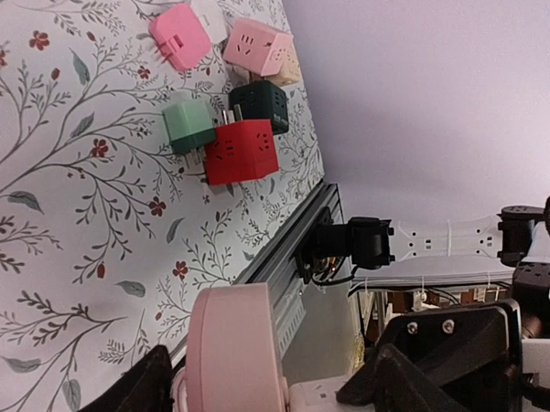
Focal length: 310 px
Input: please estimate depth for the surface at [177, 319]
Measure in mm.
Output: Roughly 263 millimetres from the viewpoint.
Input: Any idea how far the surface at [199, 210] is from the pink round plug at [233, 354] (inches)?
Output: roughly 9 inches
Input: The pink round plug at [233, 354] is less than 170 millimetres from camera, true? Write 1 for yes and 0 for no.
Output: 1
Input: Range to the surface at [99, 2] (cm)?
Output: Depth: 20 centimetres.
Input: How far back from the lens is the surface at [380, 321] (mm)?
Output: About 1274 millimetres.
